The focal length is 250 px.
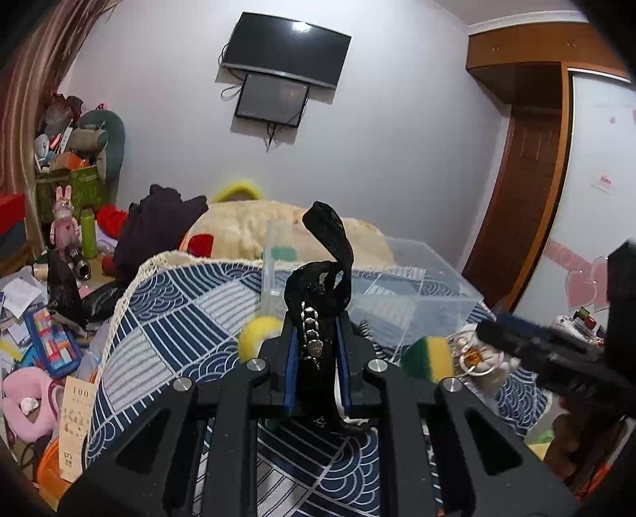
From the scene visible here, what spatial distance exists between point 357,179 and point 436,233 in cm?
94.6

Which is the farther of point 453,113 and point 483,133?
point 483,133

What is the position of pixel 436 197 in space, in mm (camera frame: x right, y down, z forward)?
(1003, -505, 1863)

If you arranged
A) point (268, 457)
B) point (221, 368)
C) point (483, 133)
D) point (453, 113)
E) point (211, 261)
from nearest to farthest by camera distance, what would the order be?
1. point (268, 457)
2. point (221, 368)
3. point (211, 261)
4. point (453, 113)
5. point (483, 133)

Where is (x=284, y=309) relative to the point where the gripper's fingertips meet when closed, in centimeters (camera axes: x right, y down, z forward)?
(-2.7, 0.8, 6.6)

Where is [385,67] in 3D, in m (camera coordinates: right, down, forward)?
(0.472, -1.338, 1.292)

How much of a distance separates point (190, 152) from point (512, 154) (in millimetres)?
2705

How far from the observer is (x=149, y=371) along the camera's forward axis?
0.162 metres

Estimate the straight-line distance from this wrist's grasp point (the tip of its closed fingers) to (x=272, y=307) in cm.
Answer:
7.3

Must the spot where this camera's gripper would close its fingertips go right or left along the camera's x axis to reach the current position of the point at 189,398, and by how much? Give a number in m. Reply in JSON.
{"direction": "left", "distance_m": 0.039}

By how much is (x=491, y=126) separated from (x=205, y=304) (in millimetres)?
2639

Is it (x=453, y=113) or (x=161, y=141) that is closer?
(x=161, y=141)

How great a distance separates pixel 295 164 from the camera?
150.1 centimetres

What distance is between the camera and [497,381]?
0.537 feet

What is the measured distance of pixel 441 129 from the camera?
159.2 centimetres

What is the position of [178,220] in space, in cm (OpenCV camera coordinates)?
(-41.8, -11.0, 63.8)

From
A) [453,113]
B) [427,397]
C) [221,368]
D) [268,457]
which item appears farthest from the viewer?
[453,113]

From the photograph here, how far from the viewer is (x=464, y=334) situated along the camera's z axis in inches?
8.27

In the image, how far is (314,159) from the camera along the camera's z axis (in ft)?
4.968

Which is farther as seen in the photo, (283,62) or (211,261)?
(283,62)

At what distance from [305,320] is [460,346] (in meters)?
0.178

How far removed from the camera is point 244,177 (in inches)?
57.41

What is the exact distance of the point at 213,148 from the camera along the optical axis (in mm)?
1321

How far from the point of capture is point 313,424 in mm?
164

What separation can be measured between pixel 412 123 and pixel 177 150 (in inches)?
64.82

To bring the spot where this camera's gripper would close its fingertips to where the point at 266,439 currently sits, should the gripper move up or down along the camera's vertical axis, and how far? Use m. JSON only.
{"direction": "down", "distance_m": 0.103}

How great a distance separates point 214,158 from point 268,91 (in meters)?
0.531
